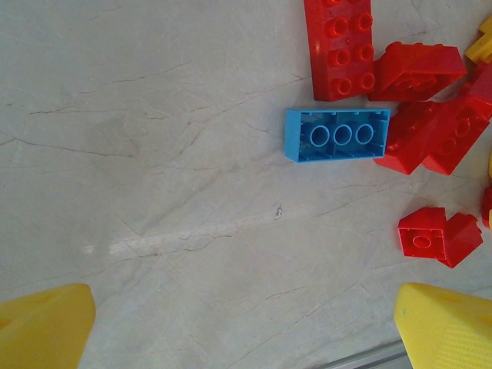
Q: are the fingers sitting to the right of the blue lego at (350, 134)? (Y/N)
A: N
Q: If we moved the red lego at (339, 23) instead of the camera, which way sideways would it need to go to be horizontally centred in the photo?
A: left
Q: In the camera frame, which vertical direction should the end effector take to reach the blue lego at (350, 134): down or up?
A: up
